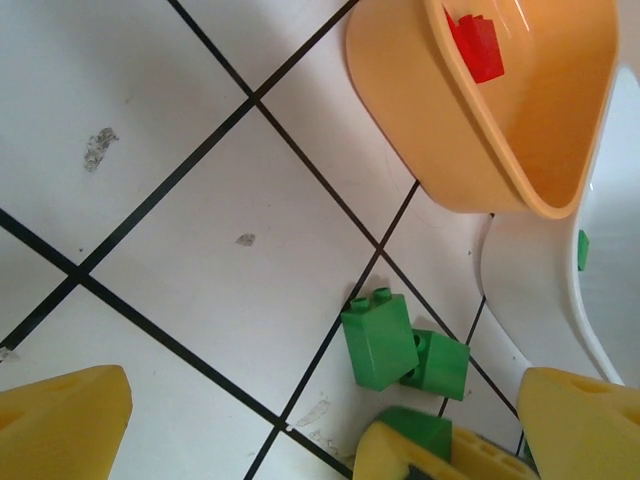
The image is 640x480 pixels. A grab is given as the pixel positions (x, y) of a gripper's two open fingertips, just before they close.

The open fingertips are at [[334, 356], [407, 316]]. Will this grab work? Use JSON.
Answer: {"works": true}

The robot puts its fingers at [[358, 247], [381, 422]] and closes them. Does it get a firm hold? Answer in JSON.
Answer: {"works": false, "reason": "blocked"}

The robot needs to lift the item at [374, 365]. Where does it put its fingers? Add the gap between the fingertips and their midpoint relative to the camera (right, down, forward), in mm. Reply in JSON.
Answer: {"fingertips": [[364, 408], [384, 270]], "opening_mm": 69, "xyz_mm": [29, 48, 201]}

